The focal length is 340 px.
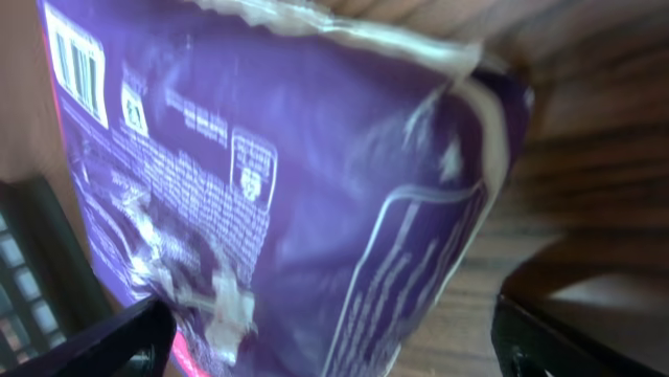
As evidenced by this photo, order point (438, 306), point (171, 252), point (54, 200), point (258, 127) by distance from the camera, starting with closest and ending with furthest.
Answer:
point (258, 127), point (171, 252), point (438, 306), point (54, 200)

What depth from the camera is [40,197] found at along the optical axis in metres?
0.372

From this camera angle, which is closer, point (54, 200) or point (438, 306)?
point (438, 306)

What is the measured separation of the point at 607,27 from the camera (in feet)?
0.218

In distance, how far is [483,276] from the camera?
9.9 cm

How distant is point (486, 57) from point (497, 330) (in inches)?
2.83

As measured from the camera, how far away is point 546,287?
0.089 metres

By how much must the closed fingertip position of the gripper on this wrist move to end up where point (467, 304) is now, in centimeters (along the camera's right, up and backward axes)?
(4.2, -0.1, -1.0)

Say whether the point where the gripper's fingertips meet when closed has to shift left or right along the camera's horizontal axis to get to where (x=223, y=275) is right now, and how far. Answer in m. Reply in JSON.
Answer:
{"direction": "left", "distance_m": 0.025}

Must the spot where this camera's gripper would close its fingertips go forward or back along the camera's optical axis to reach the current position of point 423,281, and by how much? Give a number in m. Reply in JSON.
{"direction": "back", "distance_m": 0.027}

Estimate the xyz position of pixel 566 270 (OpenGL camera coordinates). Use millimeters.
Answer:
(59, -21, -85)

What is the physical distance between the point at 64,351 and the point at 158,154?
42mm

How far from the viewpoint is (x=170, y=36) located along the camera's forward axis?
0.070m

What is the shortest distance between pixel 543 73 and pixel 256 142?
0.064 meters

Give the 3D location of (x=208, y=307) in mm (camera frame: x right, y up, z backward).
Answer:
(-31, -30, -85)

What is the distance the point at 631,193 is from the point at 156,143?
105mm

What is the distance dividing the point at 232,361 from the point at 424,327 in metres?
0.065

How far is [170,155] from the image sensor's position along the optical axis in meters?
0.075

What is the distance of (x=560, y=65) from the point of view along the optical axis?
2.85 inches

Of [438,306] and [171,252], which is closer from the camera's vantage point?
[171,252]

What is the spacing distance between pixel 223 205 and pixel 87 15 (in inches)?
2.11

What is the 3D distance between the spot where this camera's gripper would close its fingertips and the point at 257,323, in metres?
0.023

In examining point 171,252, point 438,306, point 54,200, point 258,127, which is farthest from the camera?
point 54,200

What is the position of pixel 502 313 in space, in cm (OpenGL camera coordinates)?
(4.5, -3.4, -8.9)

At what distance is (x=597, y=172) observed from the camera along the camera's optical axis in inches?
2.94

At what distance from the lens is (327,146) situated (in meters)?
0.061
